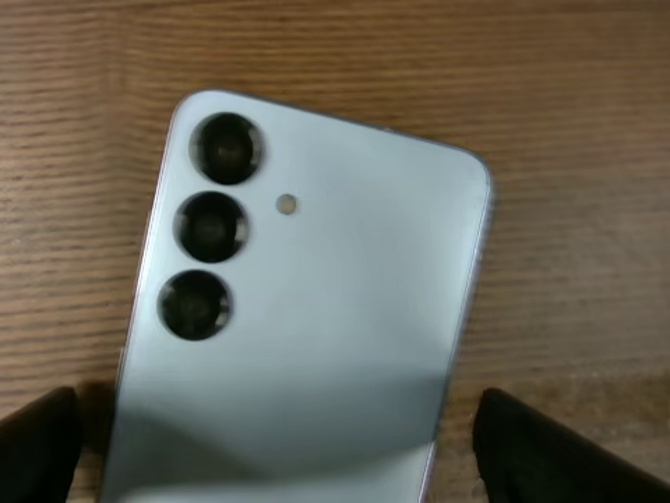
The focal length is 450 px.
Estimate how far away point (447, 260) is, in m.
0.10
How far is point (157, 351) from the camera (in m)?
0.09
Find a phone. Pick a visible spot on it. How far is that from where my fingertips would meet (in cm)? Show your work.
Where the fingertips would meet: at (278, 413), depth ≈ 9.5 cm
Phone: at (317, 221), depth ≈ 9.3 cm
Ahead = object depth − fingertip depth = 9.3 − 9.5 = -0.2 cm
Right of the fingertips ≈ 0.8 cm
Down from the fingertips ≈ -4.0 cm
Straight-line distance = √(ahead² + right² + down²) = √((-0.2)² + 0.8² + (-4.0)²) = 4.1 cm
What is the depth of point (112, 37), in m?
0.10
